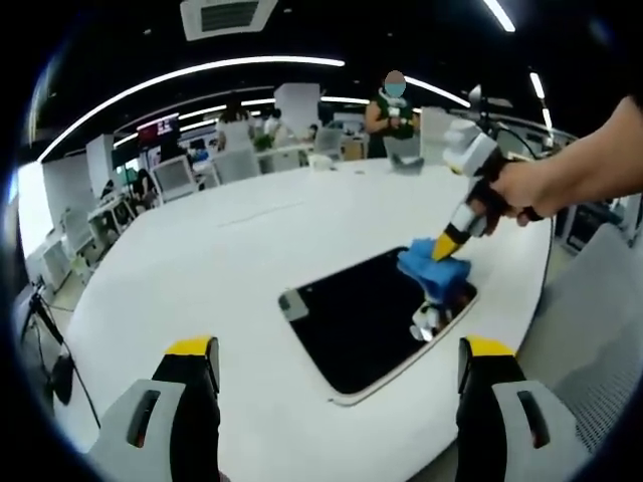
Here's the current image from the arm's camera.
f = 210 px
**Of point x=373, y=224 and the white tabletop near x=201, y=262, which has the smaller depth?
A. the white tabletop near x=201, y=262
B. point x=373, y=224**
A

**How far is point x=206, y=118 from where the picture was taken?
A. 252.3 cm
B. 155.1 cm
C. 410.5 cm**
C

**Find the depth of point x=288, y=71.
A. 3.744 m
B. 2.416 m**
A

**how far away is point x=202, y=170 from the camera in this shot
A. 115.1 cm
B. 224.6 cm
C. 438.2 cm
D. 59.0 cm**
B

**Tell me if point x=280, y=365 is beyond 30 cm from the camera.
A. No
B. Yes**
A

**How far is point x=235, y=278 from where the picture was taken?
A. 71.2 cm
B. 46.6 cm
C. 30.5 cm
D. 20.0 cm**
C

